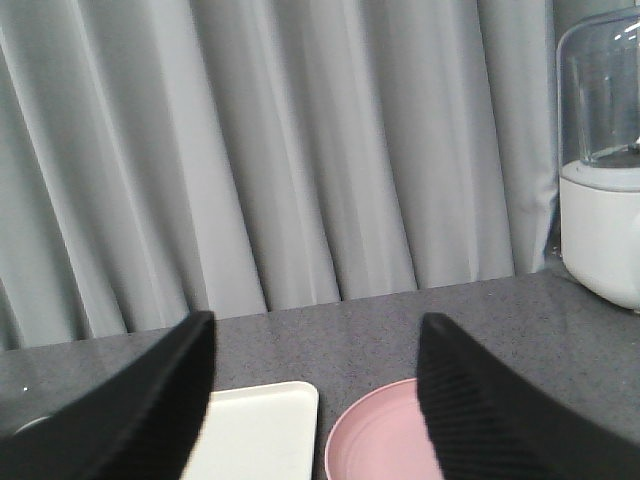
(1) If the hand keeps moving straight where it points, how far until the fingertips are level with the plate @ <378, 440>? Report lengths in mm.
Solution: 278 mm more.
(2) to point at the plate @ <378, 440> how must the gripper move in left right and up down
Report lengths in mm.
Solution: I'd say 61 mm to the right and 300 mm down.
